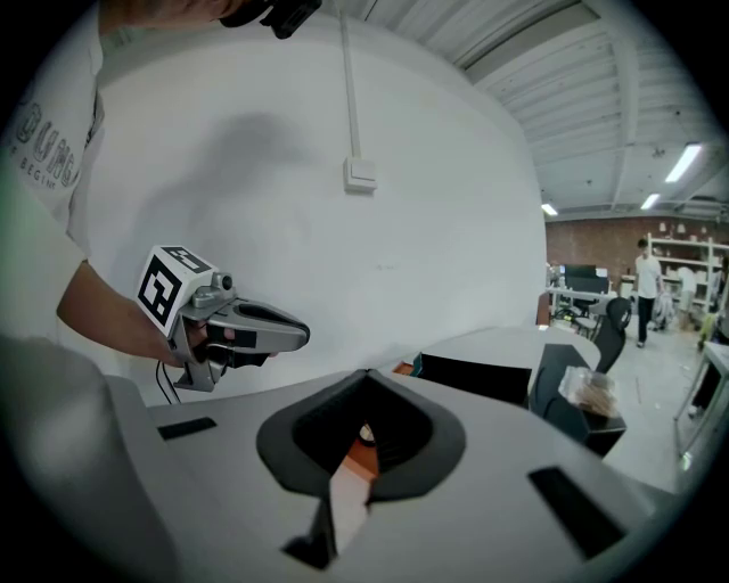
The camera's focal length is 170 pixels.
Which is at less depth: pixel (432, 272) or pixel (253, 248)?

Pixel (253, 248).

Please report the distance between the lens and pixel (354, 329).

Around 48.7 centimetres.

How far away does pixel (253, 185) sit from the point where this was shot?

Around 33.8 centimetres.

